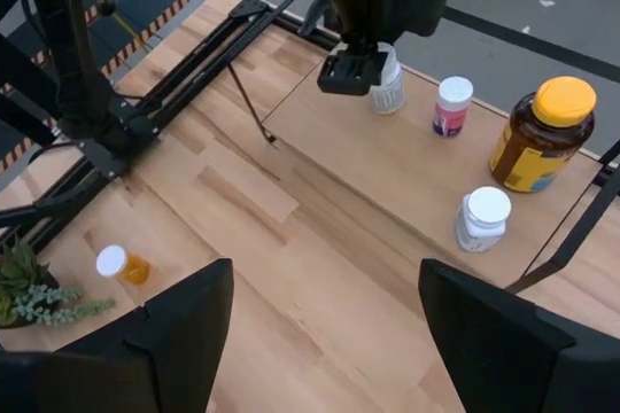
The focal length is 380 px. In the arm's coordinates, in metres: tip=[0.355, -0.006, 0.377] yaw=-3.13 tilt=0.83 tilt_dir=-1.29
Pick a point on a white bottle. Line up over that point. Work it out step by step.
White bottle: pixel (483, 212)
Going straight down, the gripper lands at: (391, 354)
Offset right in the image: about 0.105 m
Offset up in the image: about 0.121 m
Image right, in the arm's axes = (cos(yaw), sin(yaw)) = (cos(-3.13), sin(-3.13)) = (-1.000, -0.012)
Image up, in the arm's axes = (-sin(yaw), cos(yaw)) = (0.012, -1.000)
Move = offset right * image right + offset up * image up = 0.105 * (-1.000, -0.012) + 0.121 * (0.012, -1.000) = (-0.104, -0.122) m
Target = tip + move = (0.355, -0.006) + (-0.104, -0.122) = (0.251, -0.128) m
Distance to move = sqrt((-0.104)^2 + (-0.122)^2) = 0.160 m
Lined up already (within 0.02 m)? 0.160 >= 0.02, so no
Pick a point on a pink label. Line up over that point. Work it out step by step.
Pink label: pixel (448, 119)
Going straight down, the gripper lands at: (391, 354)
Offset right in the image: about 0.098 m
Offset up in the image: about 0.266 m
Image right, in the arm's axes = (cos(yaw), sin(yaw)) = (cos(-3.13), sin(-3.13)) = (-1.000, -0.012)
Image up, in the arm's axes = (-sin(yaw), cos(yaw)) = (0.012, -1.000)
Move = offset right * image right + offset up * image up = 0.098 * (-1.000, -0.012) + 0.266 * (0.012, -1.000) = (-0.095, -0.267) m
Target = tip + move = (0.355, -0.006) + (-0.095, -0.267) = (0.260, -0.273) m
Distance to move = sqrt((-0.095)^2 + (-0.267)^2) = 0.283 m
Lined up already (within 0.02 m)? 0.283 >= 0.02, so no
